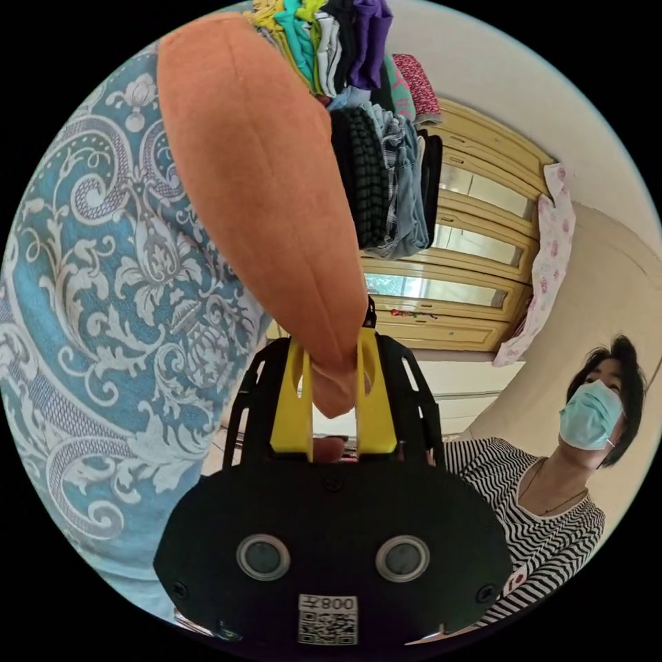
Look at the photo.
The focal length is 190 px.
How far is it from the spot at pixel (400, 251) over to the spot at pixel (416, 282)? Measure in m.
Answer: 1.07
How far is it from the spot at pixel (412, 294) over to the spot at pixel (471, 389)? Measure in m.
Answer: 1.67
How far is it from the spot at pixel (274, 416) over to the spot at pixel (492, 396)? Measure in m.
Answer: 3.26
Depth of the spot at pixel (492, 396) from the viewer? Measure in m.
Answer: 2.20
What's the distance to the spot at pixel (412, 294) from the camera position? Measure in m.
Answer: 1.58
